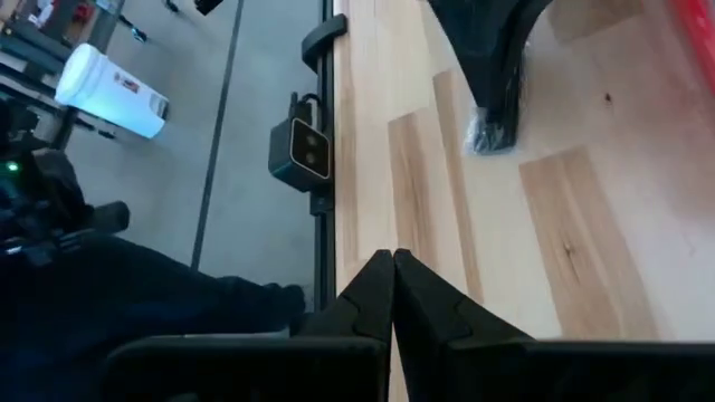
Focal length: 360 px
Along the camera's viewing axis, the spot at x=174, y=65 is 2.936 m out.
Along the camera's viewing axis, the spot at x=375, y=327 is 0.061 m out.
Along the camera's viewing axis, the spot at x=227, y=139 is 2.046 m out.
